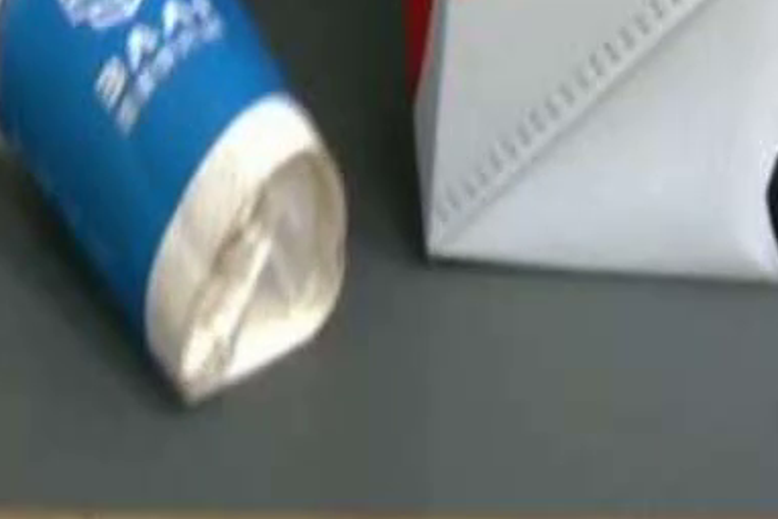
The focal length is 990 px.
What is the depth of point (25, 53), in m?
0.277
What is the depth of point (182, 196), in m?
0.242
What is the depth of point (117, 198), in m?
0.253
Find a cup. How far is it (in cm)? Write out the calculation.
Location: (110, 66)
Edge pixels: (27, 168), (263, 47)
Span in the image = sqrt((263 - 27)^2 + (168 - 47)^2) = 265 px
Real span ≈ 7.3 cm
Depth = focal length * real span / span in the image = 990 * 7.3 / 265 = 27.3 cm
